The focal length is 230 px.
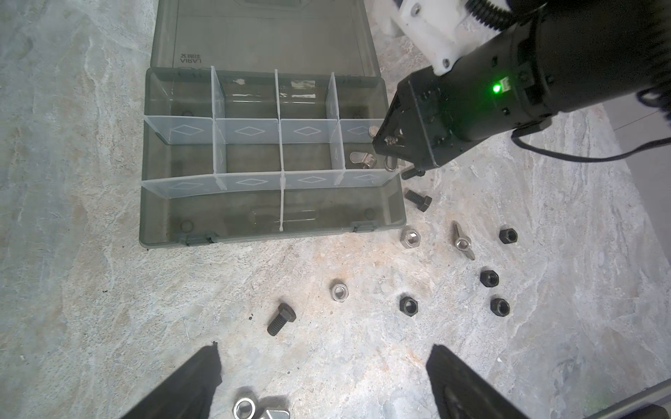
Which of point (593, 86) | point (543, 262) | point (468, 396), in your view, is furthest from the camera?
point (543, 262)

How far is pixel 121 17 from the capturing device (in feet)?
1.079

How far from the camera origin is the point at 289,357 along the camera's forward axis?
0.285 m

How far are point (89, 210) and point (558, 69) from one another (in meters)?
0.438

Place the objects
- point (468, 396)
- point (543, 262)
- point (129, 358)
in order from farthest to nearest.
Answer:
point (543, 262), point (129, 358), point (468, 396)

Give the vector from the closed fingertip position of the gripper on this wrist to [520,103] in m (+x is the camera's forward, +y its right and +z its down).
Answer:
(0.053, 0.124, -0.121)

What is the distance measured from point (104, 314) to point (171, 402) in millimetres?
288

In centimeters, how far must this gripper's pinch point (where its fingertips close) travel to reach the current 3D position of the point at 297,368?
22.4

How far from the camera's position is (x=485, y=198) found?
37.3cm

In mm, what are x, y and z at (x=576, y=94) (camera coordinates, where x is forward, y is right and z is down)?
(131, 140, -66)

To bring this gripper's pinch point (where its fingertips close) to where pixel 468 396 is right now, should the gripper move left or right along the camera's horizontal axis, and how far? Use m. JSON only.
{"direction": "right", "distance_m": 0.043}

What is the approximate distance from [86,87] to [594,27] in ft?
1.584

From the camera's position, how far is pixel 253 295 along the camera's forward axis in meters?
0.291

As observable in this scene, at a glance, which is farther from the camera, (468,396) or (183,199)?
(183,199)

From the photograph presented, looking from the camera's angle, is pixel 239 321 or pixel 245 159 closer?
pixel 239 321

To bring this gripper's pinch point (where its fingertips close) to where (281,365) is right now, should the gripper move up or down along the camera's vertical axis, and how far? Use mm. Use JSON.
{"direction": "down", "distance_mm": 110}

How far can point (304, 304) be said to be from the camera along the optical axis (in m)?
0.299

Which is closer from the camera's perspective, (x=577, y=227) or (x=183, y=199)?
(x=183, y=199)

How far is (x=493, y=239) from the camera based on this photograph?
36.3 centimetres

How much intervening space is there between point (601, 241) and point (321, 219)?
1.576ft

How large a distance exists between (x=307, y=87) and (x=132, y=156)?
0.240 metres

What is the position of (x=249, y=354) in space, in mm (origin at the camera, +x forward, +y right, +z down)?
(279, -88, 147)

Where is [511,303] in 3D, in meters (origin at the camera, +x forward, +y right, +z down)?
(0.347, 0.277, 0.112)

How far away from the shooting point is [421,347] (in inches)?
12.34

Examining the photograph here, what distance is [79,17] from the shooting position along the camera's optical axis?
12.56 inches

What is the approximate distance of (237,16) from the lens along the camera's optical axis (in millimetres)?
358

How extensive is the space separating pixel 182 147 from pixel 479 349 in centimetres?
47.6
